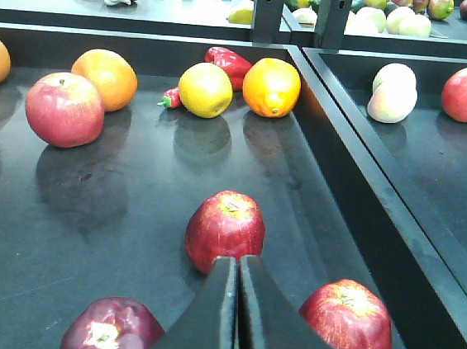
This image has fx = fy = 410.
- Imagine walking toward the camera from a point far beyond both objects along its line of sight. Which would you reach second, the red pepper located at 235,65 or the red apple?
- the red apple
- With x increasing toward the image's left edge, which of the lemon or the red apple has the smaller x?
- the red apple
- Sorting objects by depth in ascending order, with depth measured from the camera, which comes last, the red apple or the red pepper located at 235,65?
- the red pepper
- Looking from the camera, should the label 'the lemon is on the right of the red apple' be rejected?
- yes
- Rotating the picture 90 degrees counterclockwise, which would sit farther right, the red pepper located at 235,65 or the red apple?
- the red apple
